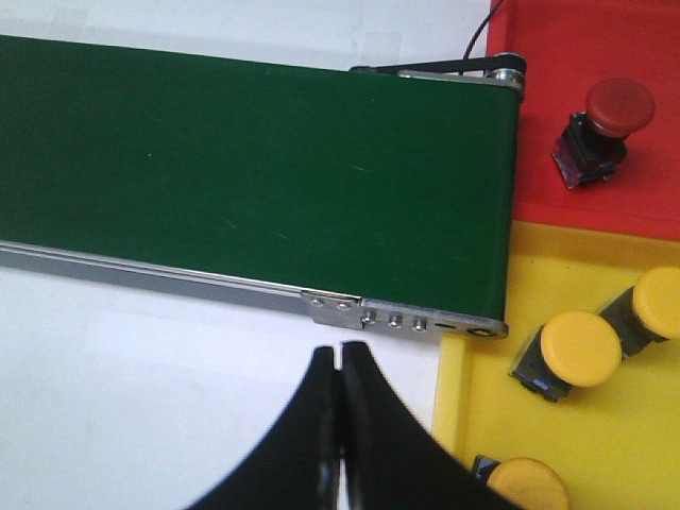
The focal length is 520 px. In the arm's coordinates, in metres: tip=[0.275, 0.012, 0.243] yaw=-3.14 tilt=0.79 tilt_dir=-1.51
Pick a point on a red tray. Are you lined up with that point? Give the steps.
Red tray: pixel (577, 43)
Going straight down, the gripper lands at: (370, 450)
Gap right in the image ≈ 0.175 m
Gap up in the image ≈ 0.298 m
Image right, in the arm's axes = (cos(yaw), sin(yaw)) = (cos(-3.14), sin(-3.14)) = (-1.000, -0.002)
Image up, in the arm's axes = (-sin(yaw), cos(yaw)) = (0.002, -1.000)
Move = gap right × image right + gap up × image up = 0.175 × (-1.000, -0.002) + 0.298 × (0.002, -1.000) = (-0.174, -0.298) m
Goal = tip + move = (0.275, 0.012) + (-0.174, -0.298) = (0.101, -0.286) m
Distance to move = √((-0.174)² + (-0.298)²) = 0.345 m
Lined up (within 0.02 m)? 0.345 ≥ 0.02, so no
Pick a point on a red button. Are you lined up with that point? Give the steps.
Red button: pixel (619, 105)
Going straight down, the gripper lands at: (370, 450)
Gap right in the image ≈ 0.155 m
Gap up in the image ≈ 0.182 m
Image right, in the arm's axes = (cos(yaw), sin(yaw)) = (cos(-3.14), sin(-3.14)) = (-1.000, -0.002)
Image up, in the arm's axes = (-sin(yaw), cos(yaw)) = (0.002, -1.000)
Move = gap right × image right + gap up × image up = 0.155 × (-1.000, -0.002) + 0.182 × (0.002, -1.000) = (-0.155, -0.182) m
Goal = tip + move = (0.275, 0.012) + (-0.155, -0.182) = (0.120, -0.170) m
Distance to move = √((-0.155)² + (-0.182)²) = 0.239 m
Lined up (within 0.02 m)? 0.239 ≥ 0.02, so no
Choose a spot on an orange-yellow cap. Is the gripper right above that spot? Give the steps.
Orange-yellow cap: pixel (523, 480)
Going straight down, the gripper lands at: (370, 450)
Gap right in the image ≈ 0.071 m
Gap up in the image ≈ -0.018 m
Image right, in the arm's axes = (cos(yaw), sin(yaw)) = (cos(-3.14), sin(-3.14)) = (-1.000, -0.002)
Image up, in the arm's axes = (-sin(yaw), cos(yaw)) = (0.002, -1.000)
Move = gap right × image right + gap up × image up = 0.071 × (-1.000, -0.002) + (-0.018) × (0.002, -1.000) = (-0.071, 0.018) m
Goal = tip + move = (0.275, 0.012) + (-0.071, 0.018) = (0.204, 0.030) m
Distance to move = √((-0.071)² + 0.018²) = 0.073 m
Lined up (within 0.02 m)? 0.073 ≥ 0.02, so no
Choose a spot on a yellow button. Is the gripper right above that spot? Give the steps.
Yellow button: pixel (579, 342)
Going straight down, the gripper lands at: (370, 450)
Gap right in the image ≈ 0.108 m
Gap up in the image ≈ 0.045 m
Image right, in the arm's axes = (cos(yaw), sin(yaw)) = (cos(-3.14), sin(-3.14)) = (-1.000, -0.002)
Image up, in the arm's axes = (-sin(yaw), cos(yaw)) = (0.002, -1.000)
Move = gap right × image right + gap up × image up = 0.108 × (-1.000, -0.002) + 0.045 × (0.002, -1.000) = (-0.108, -0.045) m
Goal = tip + move = (0.275, 0.012) + (-0.108, -0.045) = (0.167, -0.033) m
Distance to move = √((-0.108)² + (-0.045)²) = 0.117 m
Lined up (within 0.02 m)? 0.117 ≥ 0.02, so no
